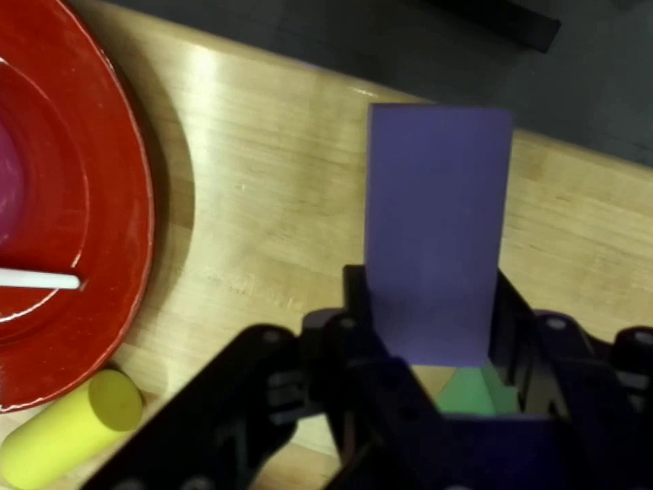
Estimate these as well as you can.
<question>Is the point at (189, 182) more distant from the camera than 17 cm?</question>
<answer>Yes.</answer>
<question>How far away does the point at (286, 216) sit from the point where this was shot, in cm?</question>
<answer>Around 26.5 cm.</answer>
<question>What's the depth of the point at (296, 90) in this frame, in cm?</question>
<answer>Estimated at 25.0 cm.</answer>
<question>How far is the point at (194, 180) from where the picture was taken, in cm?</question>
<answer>I'd say 26.8 cm.</answer>
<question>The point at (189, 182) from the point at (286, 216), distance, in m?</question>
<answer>I'd say 0.056 m.</answer>
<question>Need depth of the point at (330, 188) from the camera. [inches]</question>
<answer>Its depth is about 10.2 in.</answer>
